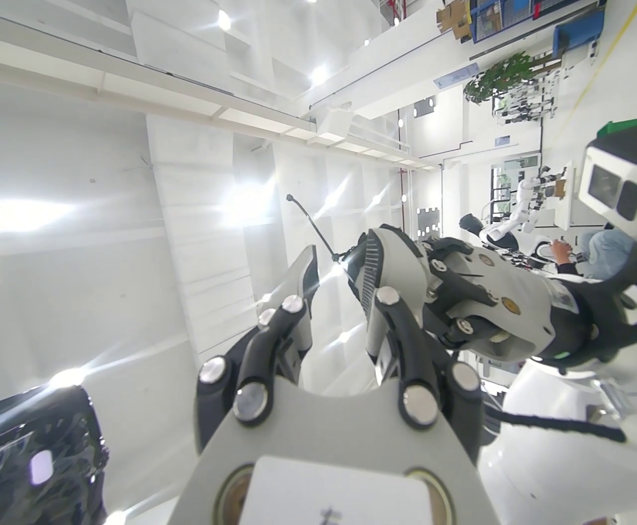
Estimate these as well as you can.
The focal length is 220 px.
<question>For this image, determine the depth of the point at (x=159, y=369). No need to be exact.</question>
<answer>Around 14 feet.</answer>
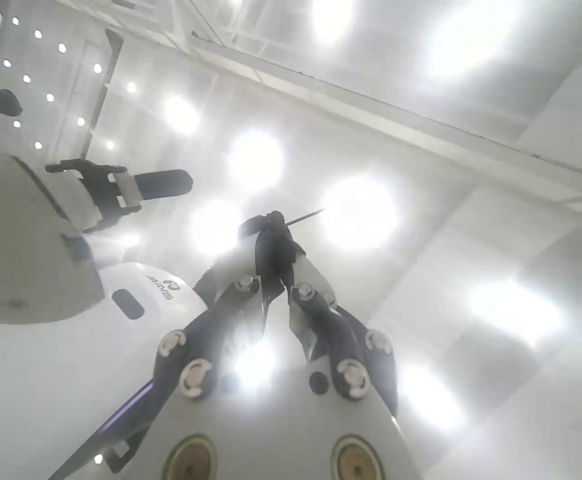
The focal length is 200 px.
<question>For this image, determine the depth of the point at (x=286, y=361). No need to be exact.</question>
<answer>Around 8 feet.</answer>
